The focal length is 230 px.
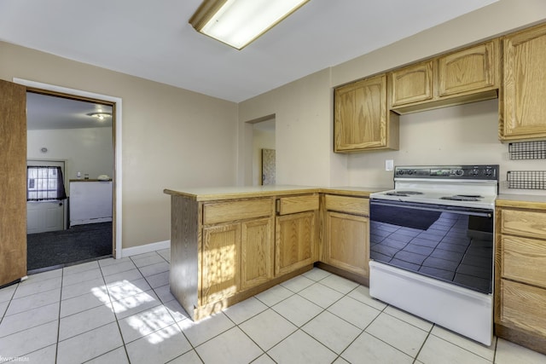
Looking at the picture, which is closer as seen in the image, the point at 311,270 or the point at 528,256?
the point at 528,256

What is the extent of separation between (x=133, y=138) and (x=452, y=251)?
3.54 metres

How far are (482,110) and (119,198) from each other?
399cm

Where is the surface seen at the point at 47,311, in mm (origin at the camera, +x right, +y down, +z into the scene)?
(-1755, 1008, 1820)

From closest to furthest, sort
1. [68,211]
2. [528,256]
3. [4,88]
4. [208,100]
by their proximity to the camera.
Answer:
[528,256]
[4,88]
[208,100]
[68,211]

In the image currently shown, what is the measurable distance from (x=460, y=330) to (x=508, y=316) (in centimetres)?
30

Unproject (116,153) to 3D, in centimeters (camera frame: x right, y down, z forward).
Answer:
(-196, -36, 294)

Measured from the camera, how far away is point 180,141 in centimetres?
349

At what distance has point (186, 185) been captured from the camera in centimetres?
358

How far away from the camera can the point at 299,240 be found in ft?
7.92

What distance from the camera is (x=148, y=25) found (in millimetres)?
2008

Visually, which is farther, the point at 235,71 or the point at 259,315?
the point at 235,71

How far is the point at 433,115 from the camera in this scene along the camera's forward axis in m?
2.35

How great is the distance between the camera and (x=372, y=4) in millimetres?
1774

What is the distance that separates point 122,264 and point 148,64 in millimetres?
2380

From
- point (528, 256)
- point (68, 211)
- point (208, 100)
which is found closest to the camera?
point (528, 256)

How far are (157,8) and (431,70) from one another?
236 cm

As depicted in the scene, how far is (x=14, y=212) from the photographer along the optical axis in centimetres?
228

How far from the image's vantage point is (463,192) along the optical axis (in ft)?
6.66

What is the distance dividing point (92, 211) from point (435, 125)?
655cm

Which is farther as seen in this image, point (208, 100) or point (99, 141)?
point (99, 141)

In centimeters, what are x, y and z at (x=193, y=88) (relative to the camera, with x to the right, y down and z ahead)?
(-118, -139, 348)

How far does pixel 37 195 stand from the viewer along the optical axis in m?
5.21
